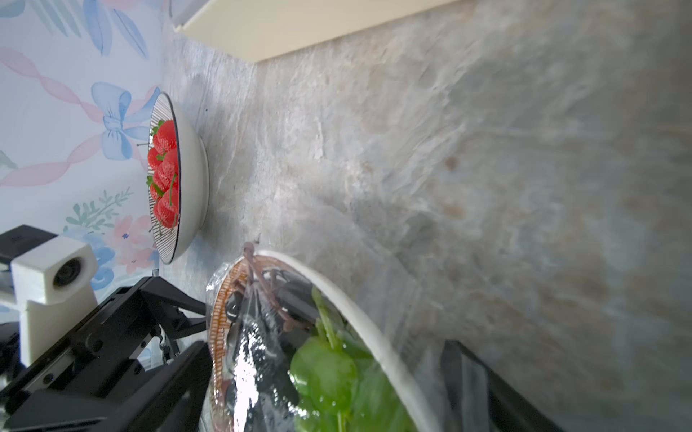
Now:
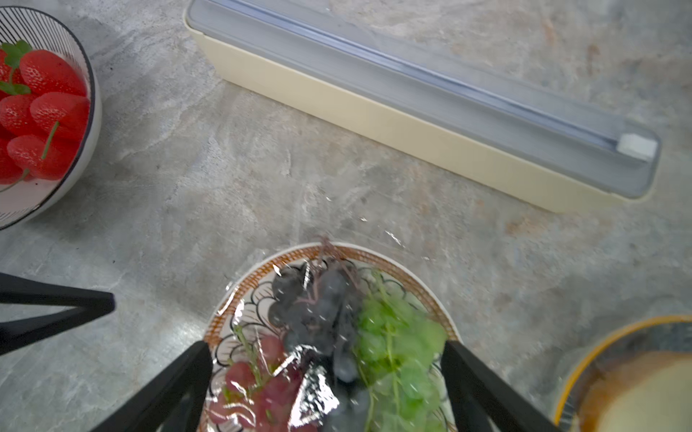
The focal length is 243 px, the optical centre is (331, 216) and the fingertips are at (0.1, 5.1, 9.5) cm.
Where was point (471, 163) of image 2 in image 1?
out of view
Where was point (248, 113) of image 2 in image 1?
[276, 90]
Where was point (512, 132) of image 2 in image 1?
out of view
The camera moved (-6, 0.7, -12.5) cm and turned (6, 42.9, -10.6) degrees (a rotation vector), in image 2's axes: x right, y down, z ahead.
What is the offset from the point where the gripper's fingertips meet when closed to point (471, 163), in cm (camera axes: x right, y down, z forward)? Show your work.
Same point in image 1: out of view, so can't triangulate
Depth by eye ≈ 20.0 cm
Right of the camera ≈ 11.6 cm
Down from the camera ≈ -4.1 cm
Offset = (right, down, depth) − fingertips = (11.6, -4.1, 20.0) − (0.1, 5.1, 9.5) = (11.5, -9.2, 10.5) cm
Would closing now pinch that exact spot? no
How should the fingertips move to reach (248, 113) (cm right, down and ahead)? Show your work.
Same point in image 1: (276, 90)
Lens distortion: small
Without the rotation = (276, 90) rotated by (-6, -42.9, 10.6) degrees = (44, 23)
Disparity in x = 44 − 248 = -204 px
Pixels from centre = 44 − 331 = -287 px
Depth = (focal length × move right − pixels from centre × move ahead) / disparity = (243 × (-6) − (-287) × (-12.5)) / (-204) = (-1458 − 3587.5) / (-204) = -5045.5 / (-204) = 24.7 cm
Right of the camera ≈ -8.5 cm
Down from the camera ≈ -9.8 cm
Offset = (right, down, depth) − fingertips = (-8.5, -9.8, 24.7) − (0.1, 5.1, 9.5) = (-8.6, -14.9, 15.2) cm
Would closing now pinch that exact spot? no
